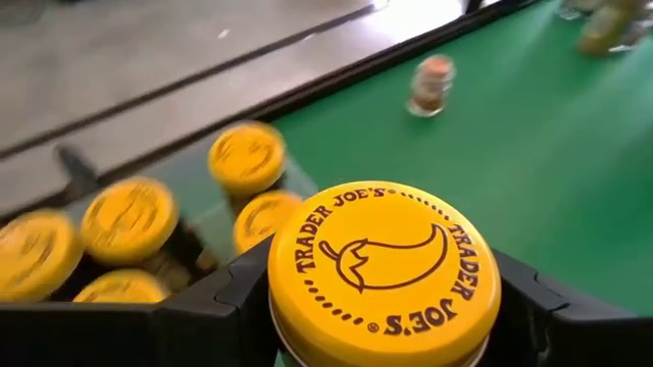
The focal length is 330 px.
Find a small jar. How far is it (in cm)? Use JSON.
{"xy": [436, 70], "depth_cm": 35.7}
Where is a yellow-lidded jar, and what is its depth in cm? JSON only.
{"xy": [263, 215], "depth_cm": 20.1}
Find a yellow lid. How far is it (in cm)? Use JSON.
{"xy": [384, 271], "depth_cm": 6.6}
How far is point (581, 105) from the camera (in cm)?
41.8
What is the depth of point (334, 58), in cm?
173.9
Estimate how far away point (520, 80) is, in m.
0.442
